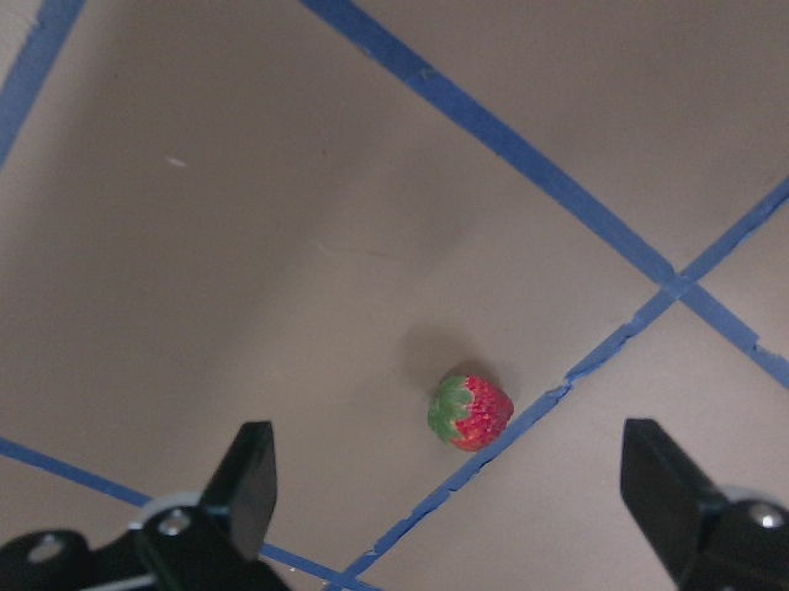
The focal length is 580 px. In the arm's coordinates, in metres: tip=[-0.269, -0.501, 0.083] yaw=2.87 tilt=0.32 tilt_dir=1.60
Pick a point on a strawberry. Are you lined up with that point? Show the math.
Strawberry: at (470, 413)
Spot straight below the gripper: (415, 290)
Gap right in the picture ≈ 0.019 m
Gap up in the picture ≈ -0.045 m
Picture right, in the arm's axes = (cos(yaw), sin(yaw)) = (cos(2.87), sin(2.87)) = (-0.963, 0.268)
Picture up, in the arm's axes = (-sin(yaw), cos(yaw)) = (-0.268, -0.963)
Move = gap right * picture right + gap up * picture up = 0.019 * (-0.963, 0.268) + (-0.045) * (-0.268, -0.963) = (-0.006, 0.048) m
Target = tip + move = (-0.269, -0.501) + (-0.006, 0.048) = (-0.275, -0.453) m
Distance to move = sqrt((-0.006)^2 + 0.048^2) = 0.048 m
Lined up (within 0.02 m)? 0.048 >= 0.02, so no
